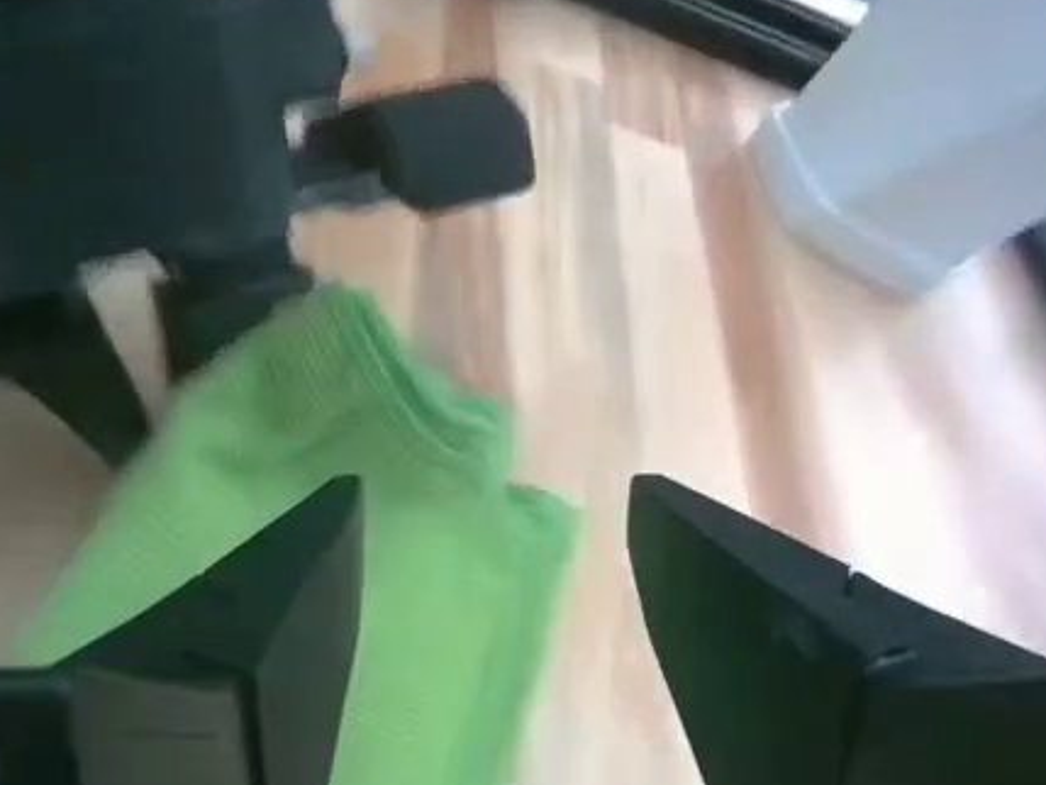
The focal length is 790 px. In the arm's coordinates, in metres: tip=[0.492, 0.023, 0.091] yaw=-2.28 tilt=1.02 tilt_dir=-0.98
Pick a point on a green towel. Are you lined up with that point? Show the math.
Green towel: at (313, 408)
Spot straight below the gripper: (294, 678)
Error right in the image: about -0.011 m, after correcting for the viewing angle (in raw pixels, the point is right of the landing spot)
Error up in the image: about 0.054 m
Image right, in the arm's axes = (cos(yaw), sin(yaw)) = (cos(-2.28), sin(-2.28)) = (-0.651, -0.759)
Image up, in the arm's axes = (-sin(yaw), cos(yaw)) = (0.759, -0.651)
Move = error right * image right + error up * image up = -0.011 * (-0.651, -0.759) + 0.054 * (0.759, -0.651) = (0.048, -0.027) m
New position = tip + move = (0.492, 0.023) + (0.048, -0.027) = (0.540, -0.004) m
Length of the move = sqrt(0.048^2 + (-0.027)^2) = 0.055 m
Lined up (within 0.02 m)? 0.055 >= 0.02, so no
